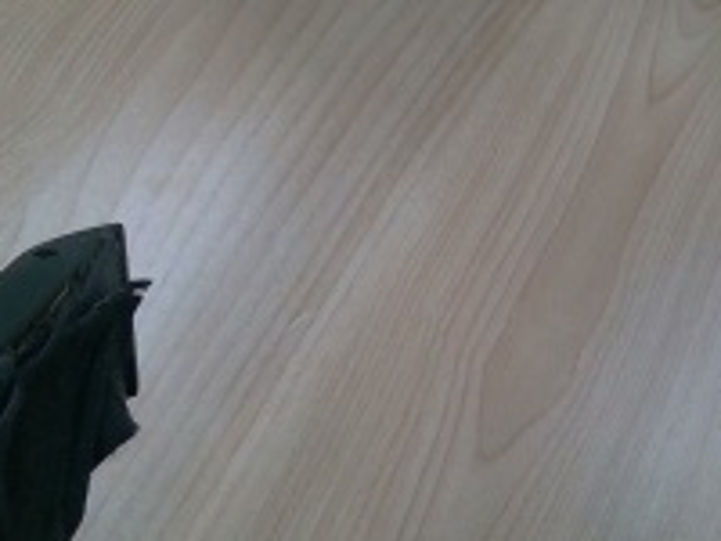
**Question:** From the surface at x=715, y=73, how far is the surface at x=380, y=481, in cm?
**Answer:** The distance separating the surface at x=715, y=73 and the surface at x=380, y=481 is roughly 17.3 cm.

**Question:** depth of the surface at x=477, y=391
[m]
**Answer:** The estimated depth of the surface at x=477, y=391 from the camera is 0.199 m.

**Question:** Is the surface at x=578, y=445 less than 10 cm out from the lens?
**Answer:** no

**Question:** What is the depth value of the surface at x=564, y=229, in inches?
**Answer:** The estimated depth of the surface at x=564, y=229 from the camera is 8.7 in.

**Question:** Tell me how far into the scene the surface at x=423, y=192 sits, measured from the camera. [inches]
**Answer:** The camera is separated from the surface at x=423, y=192 by 8.5 in.

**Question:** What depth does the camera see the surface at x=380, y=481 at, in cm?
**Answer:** The camera is separated from the surface at x=380, y=481 by 18.7 cm.

